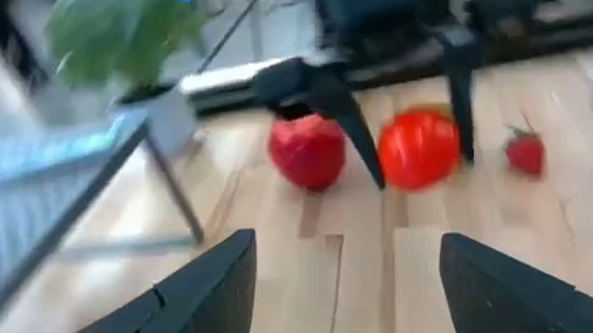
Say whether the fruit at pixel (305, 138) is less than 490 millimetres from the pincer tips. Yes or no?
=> yes
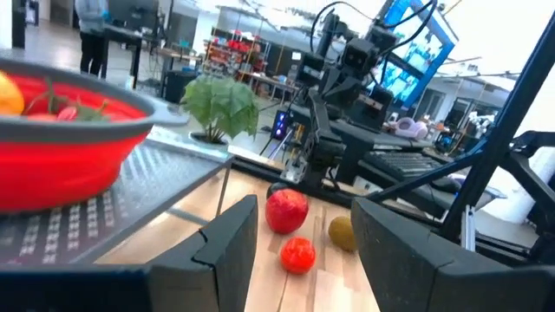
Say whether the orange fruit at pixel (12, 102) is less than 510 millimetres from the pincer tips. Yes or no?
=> yes
